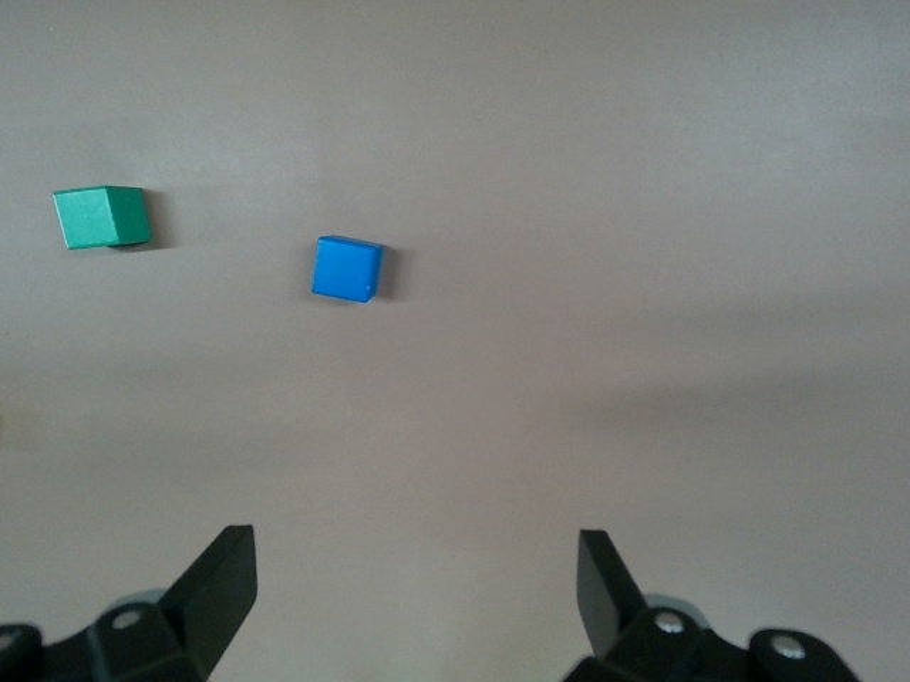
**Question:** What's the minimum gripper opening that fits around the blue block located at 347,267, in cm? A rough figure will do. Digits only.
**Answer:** 6

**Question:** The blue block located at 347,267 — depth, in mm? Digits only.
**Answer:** 470

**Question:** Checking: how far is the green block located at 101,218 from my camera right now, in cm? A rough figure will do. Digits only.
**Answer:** 47

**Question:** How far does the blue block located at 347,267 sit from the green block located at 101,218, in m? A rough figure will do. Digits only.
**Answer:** 0.21

